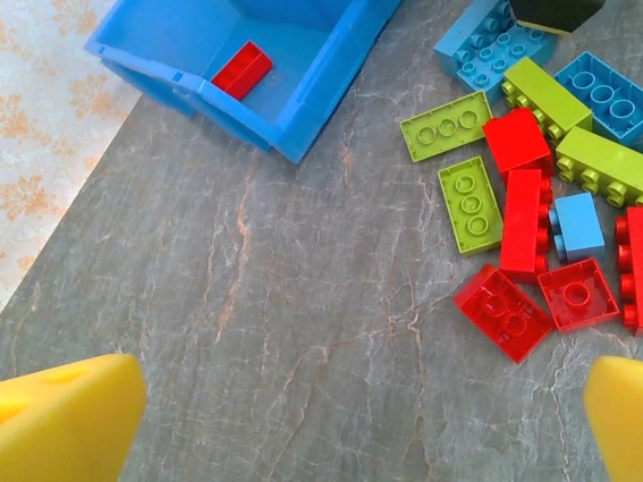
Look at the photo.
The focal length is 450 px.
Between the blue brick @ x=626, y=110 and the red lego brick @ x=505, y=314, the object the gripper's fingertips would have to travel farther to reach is the blue brick.
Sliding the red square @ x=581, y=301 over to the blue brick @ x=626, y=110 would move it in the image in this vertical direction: up.
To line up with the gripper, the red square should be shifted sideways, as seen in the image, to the left.
